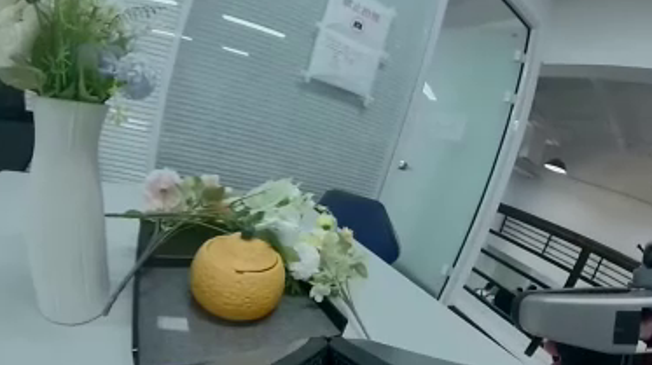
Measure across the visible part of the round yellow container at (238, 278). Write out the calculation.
Physical size ~ 8.5 cm
Edges: (238, 233), (238, 322)
Size in pixels = 322 - 233 = 89 px
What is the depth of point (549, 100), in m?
2.906
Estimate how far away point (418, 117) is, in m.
2.081
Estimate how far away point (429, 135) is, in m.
2.037
